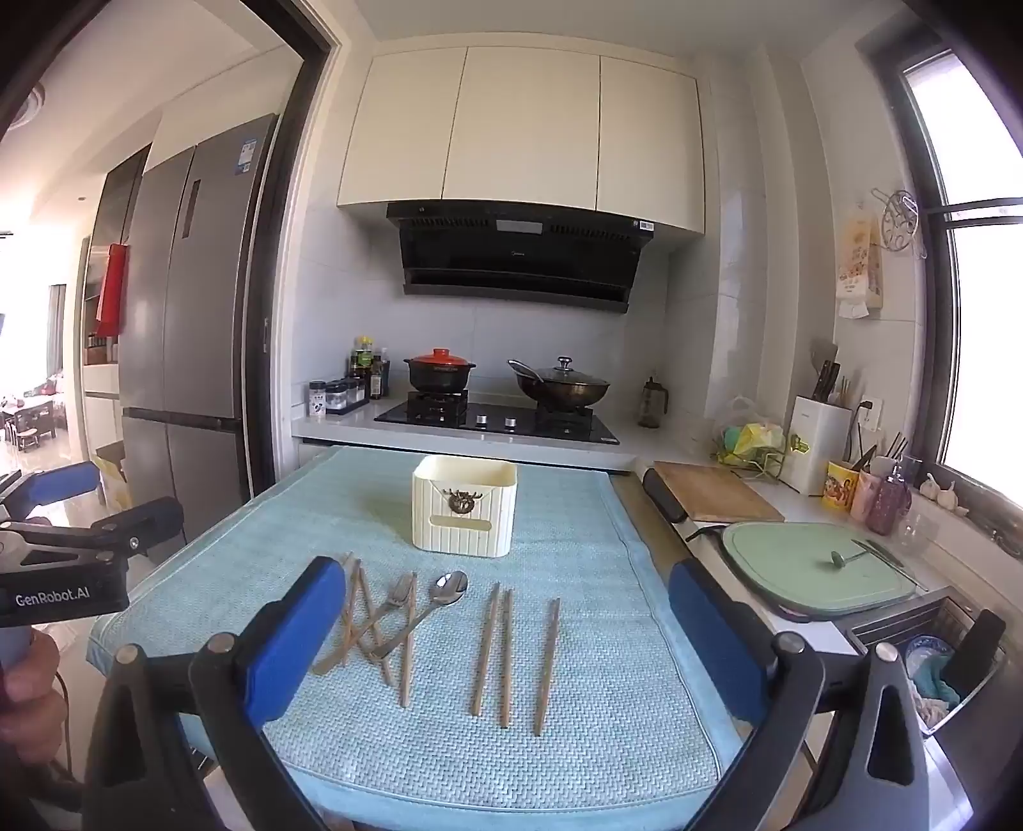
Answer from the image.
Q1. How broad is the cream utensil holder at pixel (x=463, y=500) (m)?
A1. ~0.155 m.

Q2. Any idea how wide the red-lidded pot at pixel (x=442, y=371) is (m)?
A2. ~0.199 m.

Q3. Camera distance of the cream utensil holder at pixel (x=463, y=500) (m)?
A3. ~0.576 m.

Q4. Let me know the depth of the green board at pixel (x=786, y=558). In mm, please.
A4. ~477 mm.

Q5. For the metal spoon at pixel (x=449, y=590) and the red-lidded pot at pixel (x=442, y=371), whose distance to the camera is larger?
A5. The red-lidded pot.

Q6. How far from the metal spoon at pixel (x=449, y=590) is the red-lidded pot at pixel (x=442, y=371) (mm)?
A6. ~876 mm.

